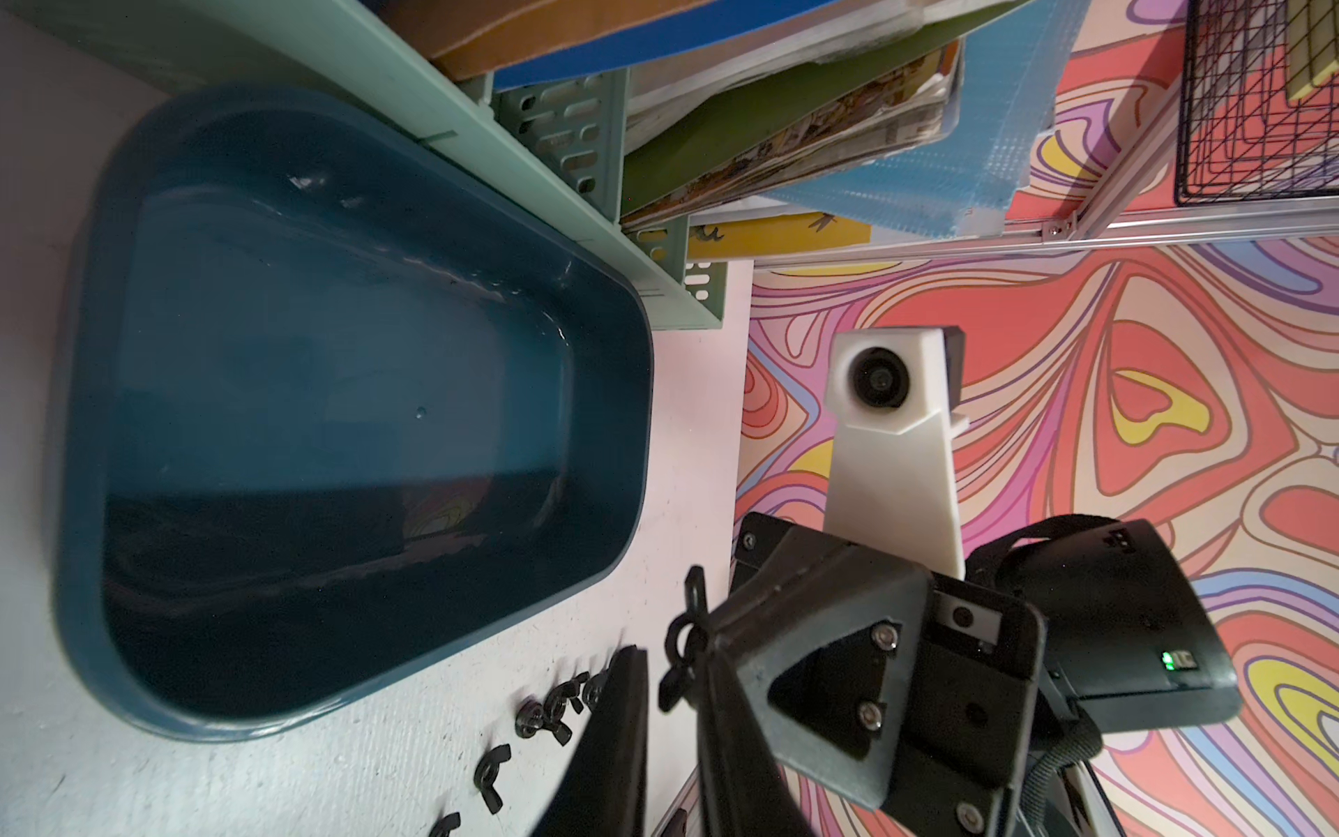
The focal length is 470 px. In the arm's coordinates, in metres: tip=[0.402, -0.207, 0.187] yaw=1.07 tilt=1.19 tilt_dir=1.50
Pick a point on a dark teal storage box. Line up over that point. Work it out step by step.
Dark teal storage box: pixel (351, 402)
Going straight down, the gripper lands at: (235, 553)
Error right in the image ≈ 0.040 m
Error up in the image ≈ 0.047 m
Image right, in the arm's axes = (cos(yaw), sin(yaw)) = (cos(1.07), sin(1.07)) = (0.480, 0.877)
Image up, in the arm's axes = (-sin(yaw), cos(yaw)) = (-0.877, 0.480)
Move = error right * image right + error up * image up = 0.040 * (0.480, 0.877) + 0.047 * (-0.877, 0.480) = (-0.022, 0.058) m
Goal = tip + move = (0.402, -0.207) + (-0.022, 0.058) = (0.380, -0.149) m
Length of the move = sqrt((-0.022)^2 + 0.058^2) = 0.062 m
Lined up before moving (within 0.02 m)? 0.062 >= 0.02, so no
